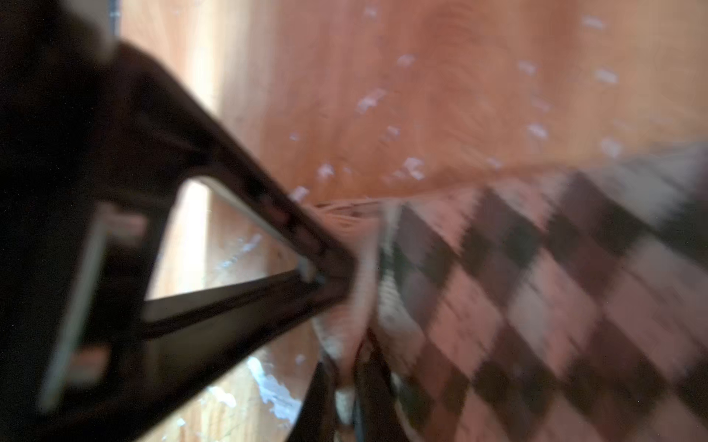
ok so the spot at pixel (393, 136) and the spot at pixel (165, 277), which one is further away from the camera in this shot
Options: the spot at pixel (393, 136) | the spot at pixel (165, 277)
the spot at pixel (165, 277)

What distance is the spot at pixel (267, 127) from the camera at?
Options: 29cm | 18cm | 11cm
11cm

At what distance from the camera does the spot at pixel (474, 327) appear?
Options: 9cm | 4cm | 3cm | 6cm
9cm

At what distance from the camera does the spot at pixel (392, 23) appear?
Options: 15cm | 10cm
10cm

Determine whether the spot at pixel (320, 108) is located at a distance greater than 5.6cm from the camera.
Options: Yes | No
Yes

